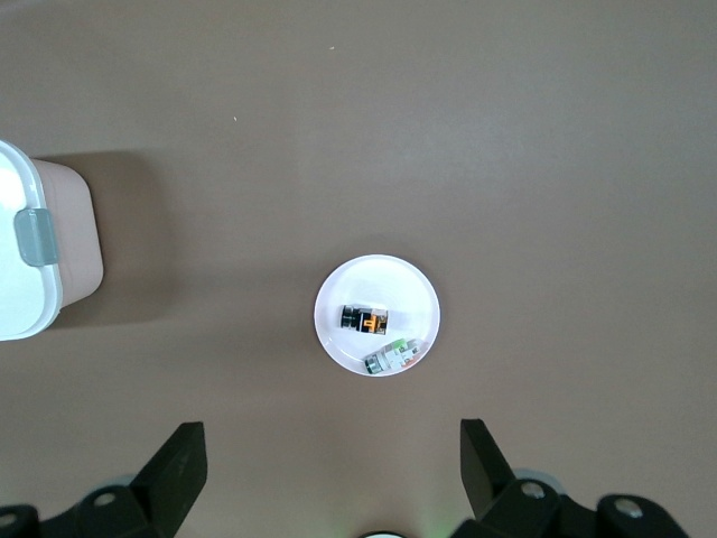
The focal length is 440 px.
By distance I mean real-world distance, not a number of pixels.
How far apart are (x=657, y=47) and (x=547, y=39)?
0.486 feet

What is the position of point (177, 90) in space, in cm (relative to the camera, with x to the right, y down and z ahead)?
(-26.1, -25.7, 61.2)

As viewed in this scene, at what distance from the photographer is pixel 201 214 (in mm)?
639

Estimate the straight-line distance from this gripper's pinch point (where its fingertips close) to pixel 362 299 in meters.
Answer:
0.486

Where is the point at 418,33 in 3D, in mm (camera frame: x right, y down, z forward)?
(79, -326, 590)

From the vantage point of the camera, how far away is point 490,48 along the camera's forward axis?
1.936ft

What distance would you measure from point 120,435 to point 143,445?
0.041 metres

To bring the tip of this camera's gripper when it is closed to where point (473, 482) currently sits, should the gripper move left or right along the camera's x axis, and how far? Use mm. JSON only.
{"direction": "right", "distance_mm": 46}

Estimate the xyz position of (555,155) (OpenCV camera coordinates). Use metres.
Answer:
(0.275, -0.163, 0.610)

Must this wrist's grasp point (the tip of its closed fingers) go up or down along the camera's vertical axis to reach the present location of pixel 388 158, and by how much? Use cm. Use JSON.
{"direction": "up", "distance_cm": 22.0}

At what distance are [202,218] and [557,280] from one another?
53.3 cm

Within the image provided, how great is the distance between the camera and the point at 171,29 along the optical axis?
0.599m

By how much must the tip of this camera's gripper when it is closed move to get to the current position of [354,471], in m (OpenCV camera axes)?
(0.000, 0.265, 0.534)

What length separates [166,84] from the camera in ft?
2.005

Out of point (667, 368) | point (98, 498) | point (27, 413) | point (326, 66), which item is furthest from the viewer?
point (27, 413)

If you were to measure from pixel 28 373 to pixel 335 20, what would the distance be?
71.8cm

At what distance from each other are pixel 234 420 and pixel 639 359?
0.635m

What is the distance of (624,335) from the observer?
64.9cm

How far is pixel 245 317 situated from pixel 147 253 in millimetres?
176

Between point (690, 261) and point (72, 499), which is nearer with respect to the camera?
point (690, 261)

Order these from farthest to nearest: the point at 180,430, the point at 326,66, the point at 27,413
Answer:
the point at 27,413, the point at 326,66, the point at 180,430

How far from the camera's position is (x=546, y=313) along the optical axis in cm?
64.7

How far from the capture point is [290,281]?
652mm

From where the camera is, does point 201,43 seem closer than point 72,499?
Yes

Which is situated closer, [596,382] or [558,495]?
[558,495]

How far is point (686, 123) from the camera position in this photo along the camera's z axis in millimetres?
597

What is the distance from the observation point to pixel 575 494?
0.693 m
